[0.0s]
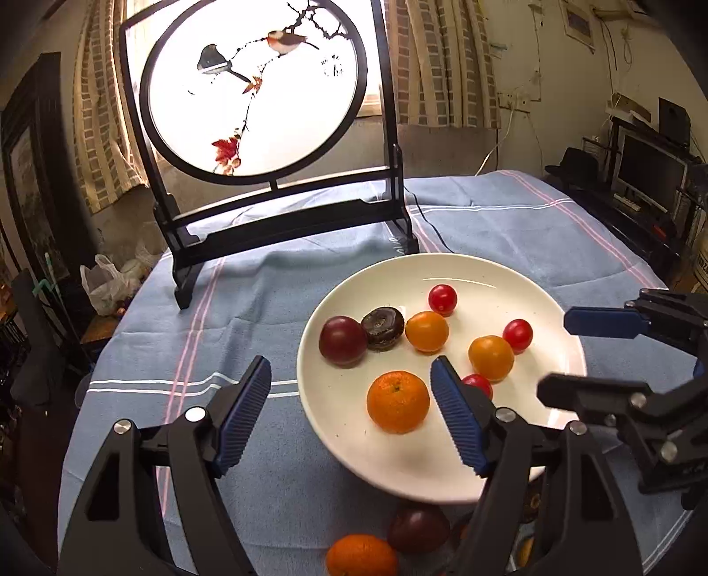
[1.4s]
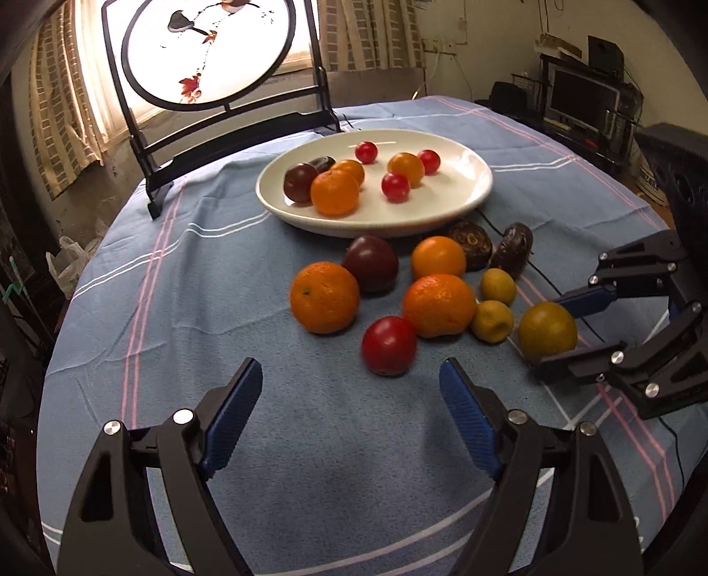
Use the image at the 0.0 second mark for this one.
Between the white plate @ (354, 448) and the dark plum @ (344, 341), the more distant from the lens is the dark plum.
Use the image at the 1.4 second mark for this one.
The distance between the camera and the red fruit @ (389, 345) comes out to 13.7 centimeters.
